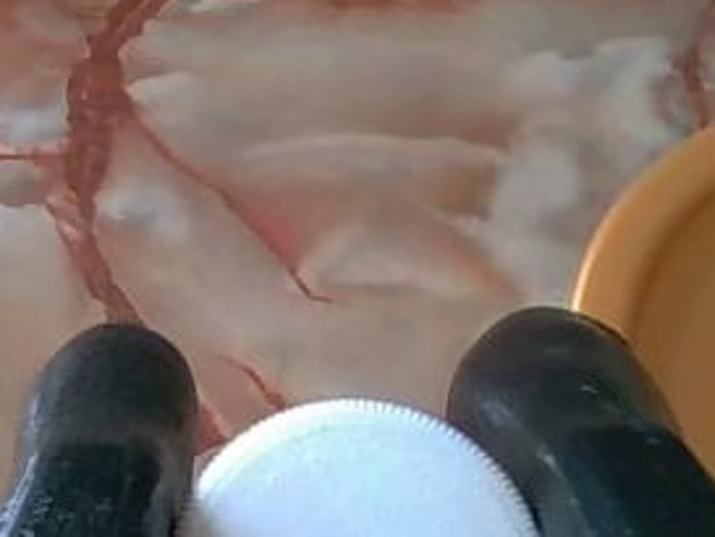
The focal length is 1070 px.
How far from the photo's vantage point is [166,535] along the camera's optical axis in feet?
0.23

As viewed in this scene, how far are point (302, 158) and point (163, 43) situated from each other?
5.3 centimetres

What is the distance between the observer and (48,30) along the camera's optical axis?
0.929 feet

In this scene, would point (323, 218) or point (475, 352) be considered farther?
point (323, 218)

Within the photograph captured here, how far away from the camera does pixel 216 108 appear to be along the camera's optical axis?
274 millimetres

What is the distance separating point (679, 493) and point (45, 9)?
0.25 m

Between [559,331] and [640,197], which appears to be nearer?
[559,331]

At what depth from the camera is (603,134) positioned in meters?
0.28

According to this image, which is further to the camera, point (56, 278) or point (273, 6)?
point (273, 6)

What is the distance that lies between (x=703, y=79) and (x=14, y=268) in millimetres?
184

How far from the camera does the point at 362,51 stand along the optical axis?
289 mm

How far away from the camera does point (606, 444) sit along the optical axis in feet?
0.26

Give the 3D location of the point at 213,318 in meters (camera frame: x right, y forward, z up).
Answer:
(-0.033, 0.242, -0.011)

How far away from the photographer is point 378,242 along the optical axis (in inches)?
10.12

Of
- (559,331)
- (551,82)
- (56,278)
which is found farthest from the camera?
(551,82)

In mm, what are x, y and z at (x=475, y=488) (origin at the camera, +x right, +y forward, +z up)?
(9, 80, -16)

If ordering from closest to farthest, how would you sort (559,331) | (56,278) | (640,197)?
(559,331) → (640,197) → (56,278)

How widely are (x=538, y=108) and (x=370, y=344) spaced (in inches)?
3.28

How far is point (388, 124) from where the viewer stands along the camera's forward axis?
277 millimetres

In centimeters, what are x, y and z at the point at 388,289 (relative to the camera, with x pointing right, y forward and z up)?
(0.7, 25.1, -0.5)

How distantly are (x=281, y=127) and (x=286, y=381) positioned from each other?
2.82 inches

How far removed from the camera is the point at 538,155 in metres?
0.28
